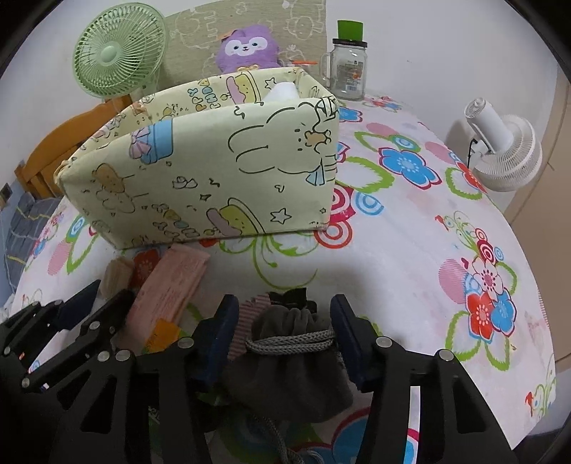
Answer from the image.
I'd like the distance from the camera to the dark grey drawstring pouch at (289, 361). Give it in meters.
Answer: 0.099 meters.
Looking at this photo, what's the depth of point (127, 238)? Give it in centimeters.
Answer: That's 14.7 centimeters.
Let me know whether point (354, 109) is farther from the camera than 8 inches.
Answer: Yes.
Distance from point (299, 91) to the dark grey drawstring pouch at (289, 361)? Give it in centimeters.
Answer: Best guess: 19.4 centimeters.
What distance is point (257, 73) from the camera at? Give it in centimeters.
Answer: About 17.8 centimeters.
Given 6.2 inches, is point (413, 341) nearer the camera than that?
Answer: Yes.
